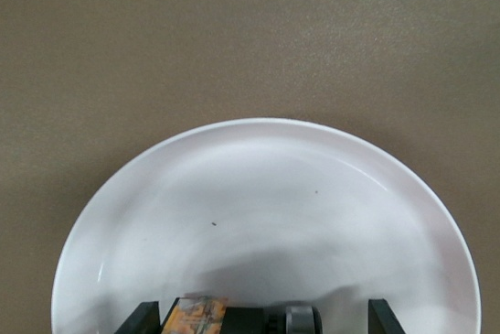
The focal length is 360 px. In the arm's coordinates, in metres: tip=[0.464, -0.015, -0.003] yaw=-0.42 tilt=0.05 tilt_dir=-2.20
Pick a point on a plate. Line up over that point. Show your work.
Plate: at (261, 212)
Where the gripper would land: (263, 306)
Error right in the image ≈ 0.000 m
Error up in the image ≈ 0.044 m
Image right, in the arm's axes = (cos(yaw), sin(yaw)) = (cos(-0.42), sin(-0.42)) = (0.913, -0.408)
Image up, in the arm's axes = (-sin(yaw), cos(yaw)) = (0.408, 0.913)
Move = error right · image right + error up · image up = 0.000 · (0.913, -0.408) + 0.044 · (0.408, 0.913) = (0.018, 0.040) m
Target = tip + move = (0.464, -0.015) + (0.018, 0.040) = (0.482, 0.025) m
Length of the move = √(0.018² + 0.040²) = 0.044 m
Lined up to begin with (within 0.02 m)? 0.044 ≥ 0.02, so no
